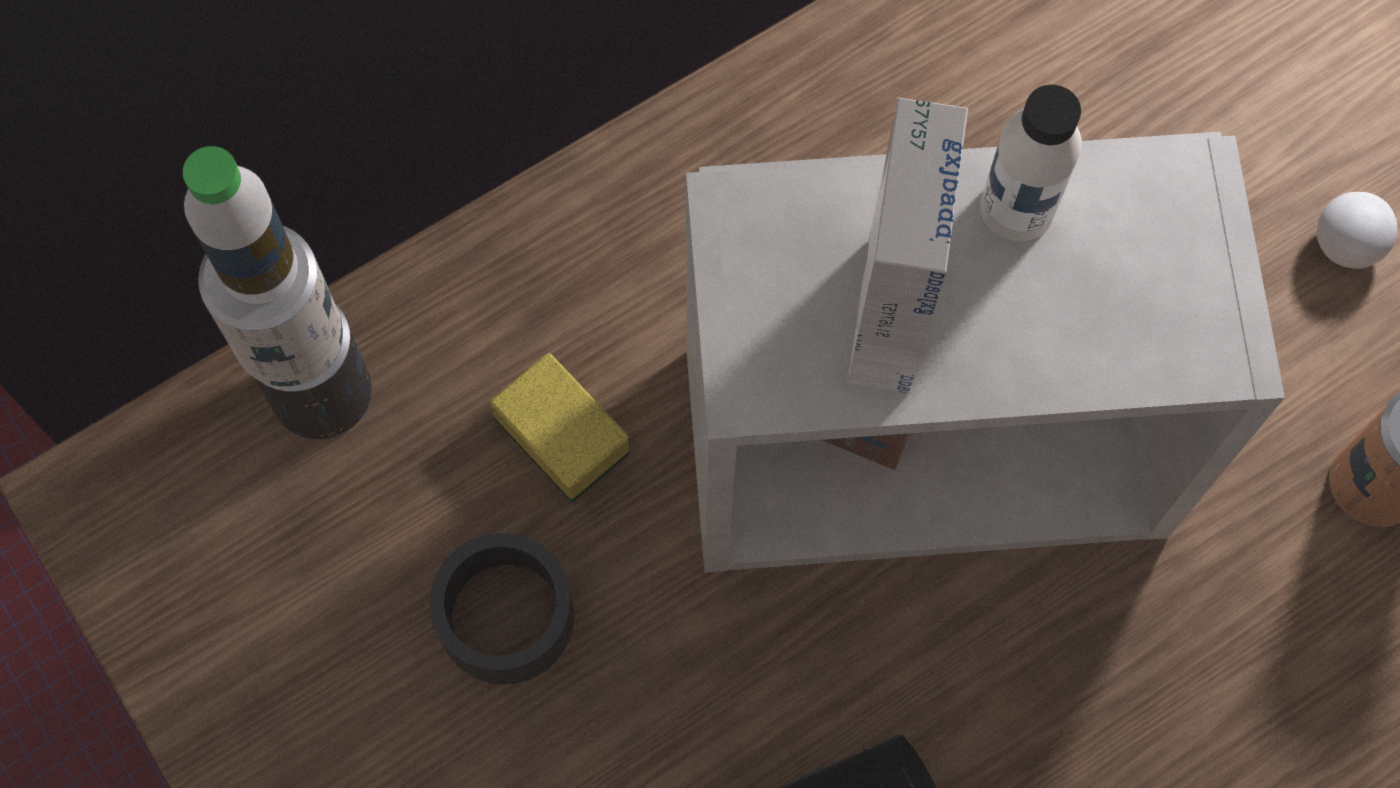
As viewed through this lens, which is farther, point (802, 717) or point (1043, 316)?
point (802, 717)

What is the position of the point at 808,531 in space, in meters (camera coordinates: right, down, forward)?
(0.076, 0.097, 1.402)

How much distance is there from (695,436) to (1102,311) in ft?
1.114

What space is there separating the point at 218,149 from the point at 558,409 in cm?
36.7

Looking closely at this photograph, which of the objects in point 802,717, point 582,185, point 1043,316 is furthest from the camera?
point 582,185

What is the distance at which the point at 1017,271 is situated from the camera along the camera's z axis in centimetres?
116.8

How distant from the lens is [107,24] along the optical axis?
1.568 m

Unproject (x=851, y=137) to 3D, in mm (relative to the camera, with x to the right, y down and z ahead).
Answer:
(116, -197, 1527)

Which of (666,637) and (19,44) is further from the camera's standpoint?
(19,44)

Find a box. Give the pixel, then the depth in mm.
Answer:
[908, 243], 982 mm

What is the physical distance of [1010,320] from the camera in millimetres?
1158

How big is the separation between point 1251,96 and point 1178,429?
1.182 feet

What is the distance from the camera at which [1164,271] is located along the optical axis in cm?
116.9

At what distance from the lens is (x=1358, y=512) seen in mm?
1406

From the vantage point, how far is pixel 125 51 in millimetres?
1611

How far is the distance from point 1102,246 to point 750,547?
1.179 ft

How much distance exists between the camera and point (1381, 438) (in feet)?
4.339

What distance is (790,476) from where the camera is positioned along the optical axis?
1416 mm
